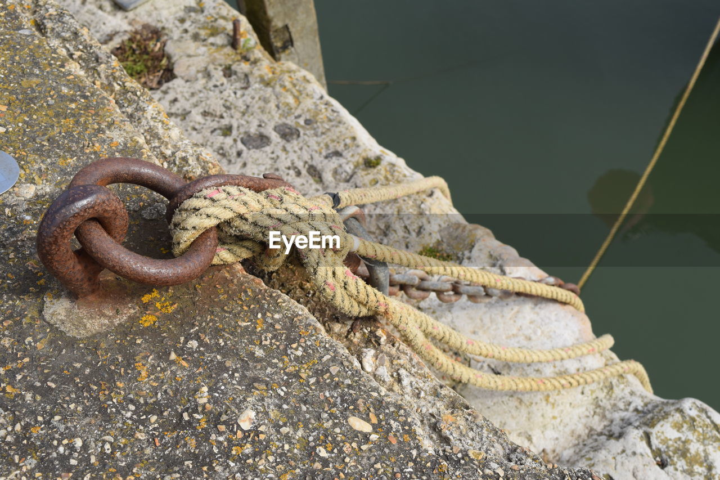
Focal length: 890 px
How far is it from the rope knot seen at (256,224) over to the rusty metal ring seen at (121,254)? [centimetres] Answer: 16.2
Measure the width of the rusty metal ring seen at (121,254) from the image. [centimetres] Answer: 16.2
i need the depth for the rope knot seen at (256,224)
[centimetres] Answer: 101.6
